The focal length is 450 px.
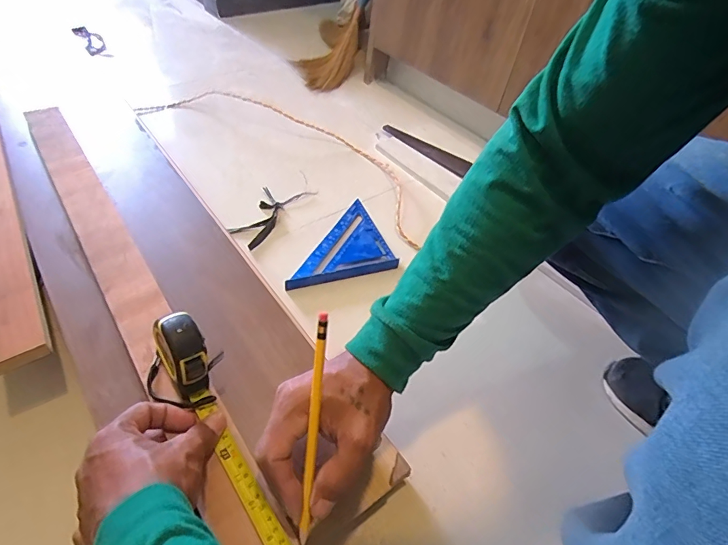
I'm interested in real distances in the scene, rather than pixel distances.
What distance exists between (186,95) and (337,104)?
35.2cm

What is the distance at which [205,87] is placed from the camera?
39.91 inches

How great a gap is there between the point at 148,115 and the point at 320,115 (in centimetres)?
38.2

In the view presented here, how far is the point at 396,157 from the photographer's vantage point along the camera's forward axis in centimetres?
90.5

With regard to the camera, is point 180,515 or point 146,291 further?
point 146,291

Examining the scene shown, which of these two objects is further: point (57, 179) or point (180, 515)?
point (57, 179)

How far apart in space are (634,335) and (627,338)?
18mm

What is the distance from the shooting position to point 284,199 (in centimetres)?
79.9

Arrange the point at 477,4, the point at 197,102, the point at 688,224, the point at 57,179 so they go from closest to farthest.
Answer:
the point at 688,224 → the point at 57,179 → the point at 477,4 → the point at 197,102

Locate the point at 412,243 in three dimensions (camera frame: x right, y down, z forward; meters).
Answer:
(0.080, -0.050, 0.750)

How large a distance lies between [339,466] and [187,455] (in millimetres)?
113

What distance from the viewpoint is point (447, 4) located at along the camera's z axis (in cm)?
86.7

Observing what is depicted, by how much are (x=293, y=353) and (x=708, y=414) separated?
440 mm

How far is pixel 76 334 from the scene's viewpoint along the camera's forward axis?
476 millimetres

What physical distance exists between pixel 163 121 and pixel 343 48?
505mm

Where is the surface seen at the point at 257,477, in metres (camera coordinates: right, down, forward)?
(-0.091, 0.174, 0.382)

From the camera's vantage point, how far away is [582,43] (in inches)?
12.36

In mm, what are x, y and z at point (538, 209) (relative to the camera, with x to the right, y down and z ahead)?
(140, -51, 364)

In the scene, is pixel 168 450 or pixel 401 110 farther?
pixel 401 110

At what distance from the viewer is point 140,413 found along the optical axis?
1.224ft

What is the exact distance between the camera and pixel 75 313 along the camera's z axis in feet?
1.618

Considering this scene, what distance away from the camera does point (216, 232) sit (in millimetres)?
614

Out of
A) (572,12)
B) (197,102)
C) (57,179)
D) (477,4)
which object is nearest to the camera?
(57,179)
